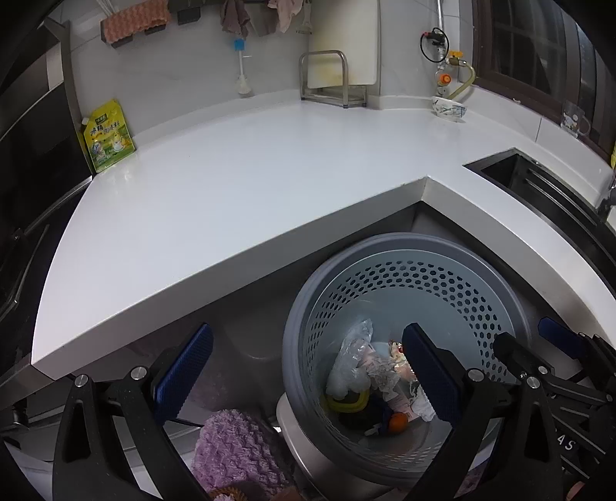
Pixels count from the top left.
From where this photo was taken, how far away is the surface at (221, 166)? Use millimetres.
282 millimetres.
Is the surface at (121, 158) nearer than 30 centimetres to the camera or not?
No.
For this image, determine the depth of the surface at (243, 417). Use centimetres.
34.5 centimetres.
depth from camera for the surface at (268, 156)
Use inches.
11.5 inches.
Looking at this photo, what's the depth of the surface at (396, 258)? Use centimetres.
27.8 centimetres.
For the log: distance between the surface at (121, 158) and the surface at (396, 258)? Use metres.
0.668 metres.
